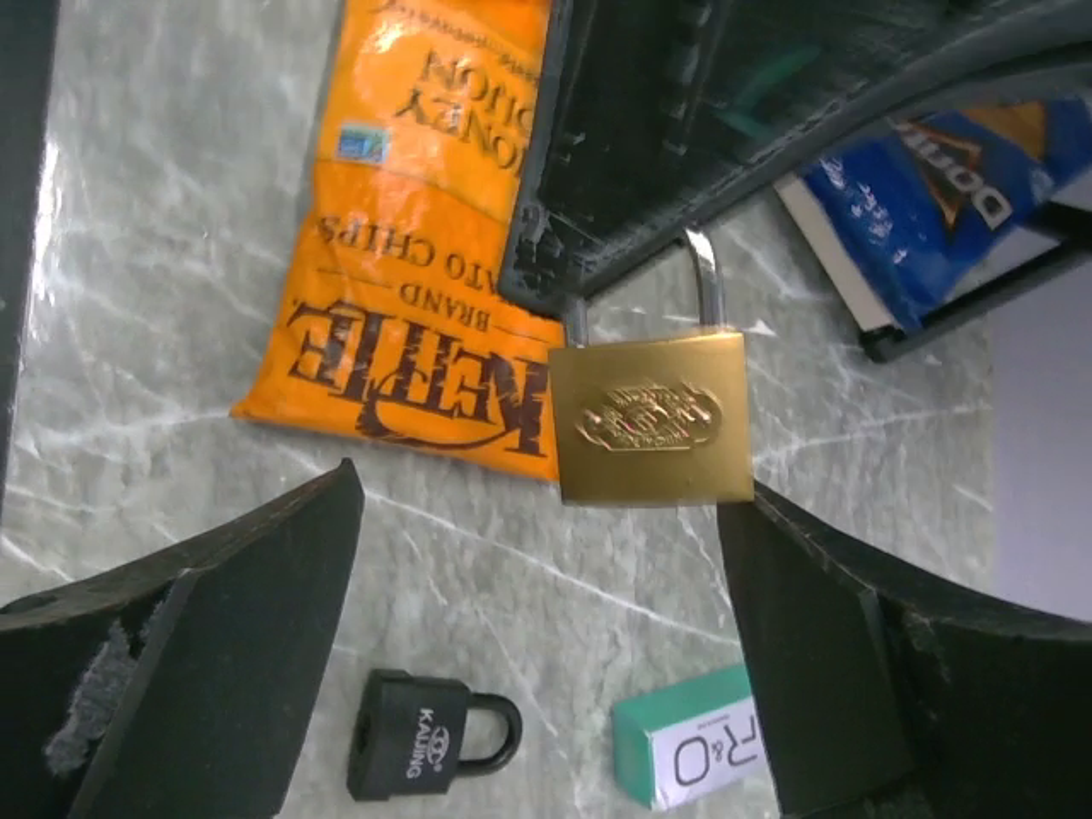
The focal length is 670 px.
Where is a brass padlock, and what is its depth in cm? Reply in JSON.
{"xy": [650, 413], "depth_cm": 12.3}
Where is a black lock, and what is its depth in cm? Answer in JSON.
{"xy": [412, 720], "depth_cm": 31.9}
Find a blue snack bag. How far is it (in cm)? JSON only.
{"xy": [918, 200], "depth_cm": 43.8}
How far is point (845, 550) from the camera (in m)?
0.097
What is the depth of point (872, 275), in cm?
44.9
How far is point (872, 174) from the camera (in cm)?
44.0
